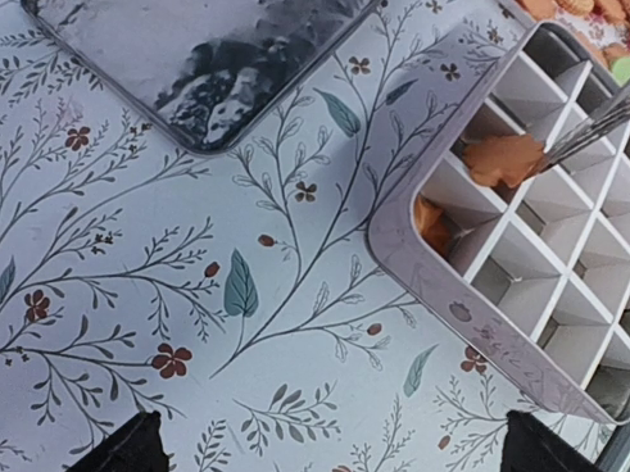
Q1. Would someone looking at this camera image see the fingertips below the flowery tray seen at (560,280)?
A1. yes

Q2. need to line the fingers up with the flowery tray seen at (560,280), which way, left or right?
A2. right

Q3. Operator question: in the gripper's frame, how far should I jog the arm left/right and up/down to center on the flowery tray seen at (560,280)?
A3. right 11.1 cm, down 2.4 cm

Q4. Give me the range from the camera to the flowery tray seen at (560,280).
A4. approx. 19.5 cm

